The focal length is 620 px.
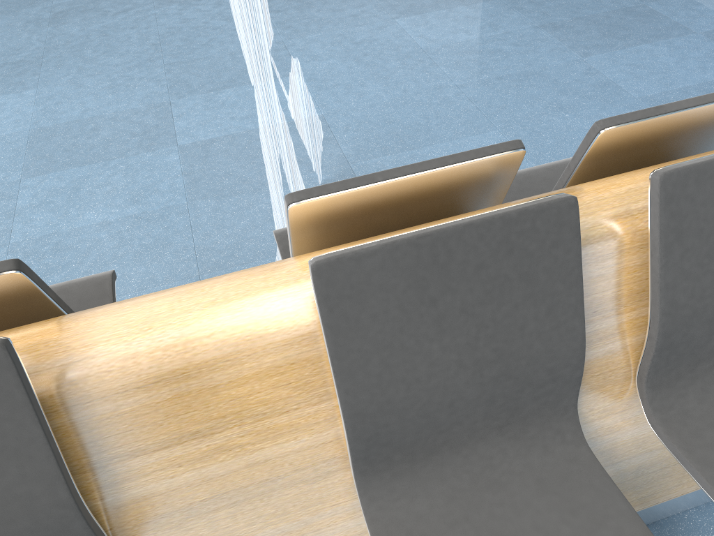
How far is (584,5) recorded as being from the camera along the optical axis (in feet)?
12.9

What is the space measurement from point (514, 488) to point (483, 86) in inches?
97.0

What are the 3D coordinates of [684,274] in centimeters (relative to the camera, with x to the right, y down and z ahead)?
(63, 1, 120)

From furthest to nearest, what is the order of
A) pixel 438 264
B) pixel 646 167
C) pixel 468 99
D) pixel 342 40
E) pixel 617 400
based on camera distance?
1. pixel 342 40
2. pixel 468 99
3. pixel 646 167
4. pixel 617 400
5. pixel 438 264

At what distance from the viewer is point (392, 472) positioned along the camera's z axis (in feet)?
4.06

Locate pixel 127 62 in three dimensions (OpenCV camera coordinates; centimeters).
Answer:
(-141, -126, 379)

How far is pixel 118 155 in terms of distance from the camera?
3010mm

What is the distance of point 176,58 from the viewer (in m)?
3.78

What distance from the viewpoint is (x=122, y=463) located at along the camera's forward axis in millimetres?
1120

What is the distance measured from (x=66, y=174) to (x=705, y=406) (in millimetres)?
2747

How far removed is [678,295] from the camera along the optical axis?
1212 millimetres

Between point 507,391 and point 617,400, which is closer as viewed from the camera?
point 507,391

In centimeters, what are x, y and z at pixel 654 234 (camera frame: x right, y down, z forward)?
(56, -6, 117)

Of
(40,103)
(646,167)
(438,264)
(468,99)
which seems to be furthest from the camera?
(40,103)

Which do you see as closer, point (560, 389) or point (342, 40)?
point (560, 389)

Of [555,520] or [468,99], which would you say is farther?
[468,99]

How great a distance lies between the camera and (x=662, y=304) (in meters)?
1.21

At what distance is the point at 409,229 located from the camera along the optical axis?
1.24 m

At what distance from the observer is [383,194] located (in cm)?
121

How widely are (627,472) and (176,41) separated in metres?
3.65

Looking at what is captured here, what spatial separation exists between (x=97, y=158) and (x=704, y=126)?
8.58ft

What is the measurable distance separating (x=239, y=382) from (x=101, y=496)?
0.33m

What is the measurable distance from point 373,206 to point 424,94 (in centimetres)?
216
